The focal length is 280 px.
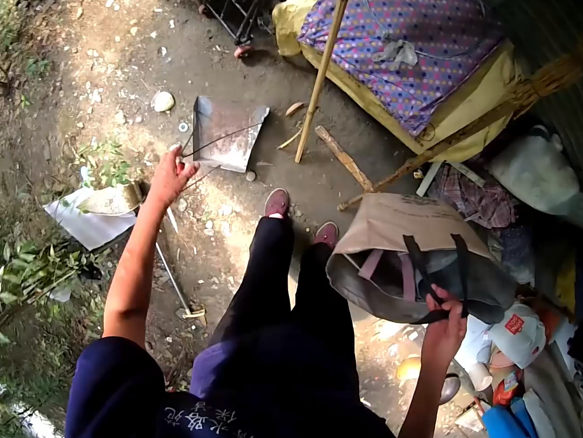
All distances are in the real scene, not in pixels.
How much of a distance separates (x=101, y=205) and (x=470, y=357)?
260.0cm

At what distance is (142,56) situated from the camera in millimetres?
982

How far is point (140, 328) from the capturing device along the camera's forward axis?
32.0 centimetres

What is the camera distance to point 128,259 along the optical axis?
0.35 metres

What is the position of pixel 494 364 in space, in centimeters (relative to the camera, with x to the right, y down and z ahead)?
(161.7, 105.5, 147.9)

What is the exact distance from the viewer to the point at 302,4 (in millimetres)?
664

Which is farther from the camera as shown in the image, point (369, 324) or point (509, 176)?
point (369, 324)

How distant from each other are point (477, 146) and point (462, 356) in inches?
72.75

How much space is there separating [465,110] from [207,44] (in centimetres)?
100.9

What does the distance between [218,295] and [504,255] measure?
4.977 feet

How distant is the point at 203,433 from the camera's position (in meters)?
0.16

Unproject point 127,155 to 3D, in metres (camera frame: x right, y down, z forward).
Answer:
(-0.748, -0.309, 1.092)

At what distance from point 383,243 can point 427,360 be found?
0.23 meters

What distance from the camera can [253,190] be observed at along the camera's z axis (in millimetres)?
1182

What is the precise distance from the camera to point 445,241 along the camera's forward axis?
480mm

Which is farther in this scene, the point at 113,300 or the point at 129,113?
the point at 129,113

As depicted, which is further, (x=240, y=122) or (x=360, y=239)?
(x=240, y=122)

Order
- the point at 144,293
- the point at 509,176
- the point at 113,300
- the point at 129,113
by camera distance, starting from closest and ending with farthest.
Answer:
the point at 113,300 < the point at 144,293 < the point at 509,176 < the point at 129,113

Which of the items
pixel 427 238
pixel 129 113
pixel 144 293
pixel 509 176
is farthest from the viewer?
pixel 129 113

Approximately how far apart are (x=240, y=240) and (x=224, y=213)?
143 mm

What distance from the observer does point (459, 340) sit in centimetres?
36.3

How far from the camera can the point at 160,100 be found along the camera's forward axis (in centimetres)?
100.8

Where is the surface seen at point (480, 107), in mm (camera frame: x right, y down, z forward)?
(591, -350, 655)
